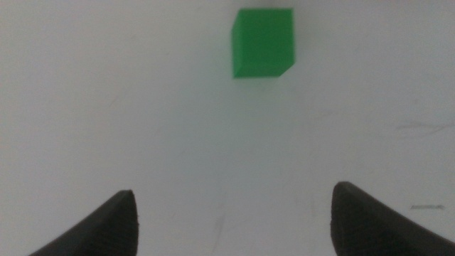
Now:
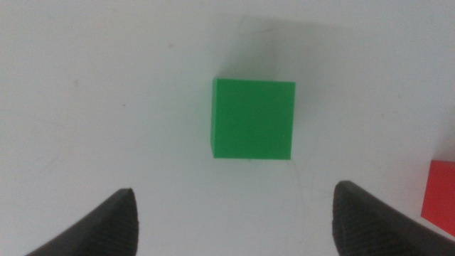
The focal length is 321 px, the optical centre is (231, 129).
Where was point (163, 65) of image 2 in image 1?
[192, 24]
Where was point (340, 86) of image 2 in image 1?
[322, 31]
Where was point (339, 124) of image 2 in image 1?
[326, 59]
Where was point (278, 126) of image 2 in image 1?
[282, 40]
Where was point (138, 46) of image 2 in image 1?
[174, 12]
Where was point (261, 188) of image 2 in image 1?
[274, 111]
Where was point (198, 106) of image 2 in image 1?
[220, 51]
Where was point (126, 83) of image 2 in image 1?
[166, 38]
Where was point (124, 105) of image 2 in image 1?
[165, 54]
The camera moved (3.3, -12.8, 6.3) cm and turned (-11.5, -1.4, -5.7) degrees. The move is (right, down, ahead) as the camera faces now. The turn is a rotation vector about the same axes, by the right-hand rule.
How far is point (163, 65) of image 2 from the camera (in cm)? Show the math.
Match in image 1: (192, 24)
Lens distortion: small
With the camera's turn undone = (192, 24) rotated by (11.5, 1.4, 5.7) degrees = (212, -56)
Parallax in y = -56 - 65 = -121 px
Pixels from centre = -56 - 129 = -185 px
Depth = (focal length * move down - pixels from centre * move ahead) / parallax = (321 * (-12.8) - (-185) * 6.3) / (-121) = (-4108.8 - (-1165.5)) / (-121) = -2943.3 / (-121) = 24.3 cm
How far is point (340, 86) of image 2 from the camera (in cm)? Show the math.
Match in image 1: (322, 31)
Lens distortion: small
With the camera's turn undone = (322, 31) rotated by (11.5, 1.4, 5.7) degrees = (352, -35)
Parallax in y = -35 - 86 = -121 px
Pixels from centre = -35 - 129 = -164 px
Depth = (focal length * move down - pixels from centre * move ahead) / parallax = (321 * (-12.8) - (-164) * 6.3) / (-121) = (-4108.8 - (-1033.2)) / (-121) = -3075.6 / (-121) = 25.4 cm
